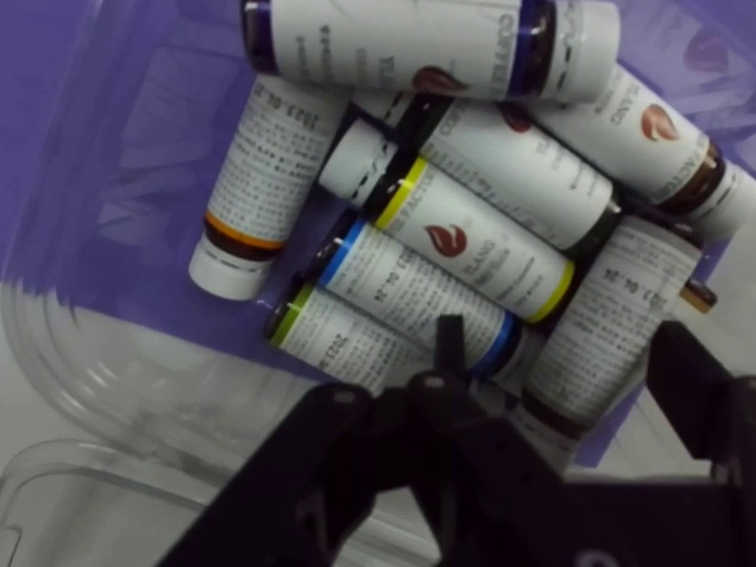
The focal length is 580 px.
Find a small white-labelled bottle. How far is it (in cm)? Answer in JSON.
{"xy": [496, 50], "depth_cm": 12.0}
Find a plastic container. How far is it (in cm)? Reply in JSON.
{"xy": [146, 357], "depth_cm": 19.4}
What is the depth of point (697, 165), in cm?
15.2
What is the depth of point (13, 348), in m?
0.191
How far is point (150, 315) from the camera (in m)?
0.188
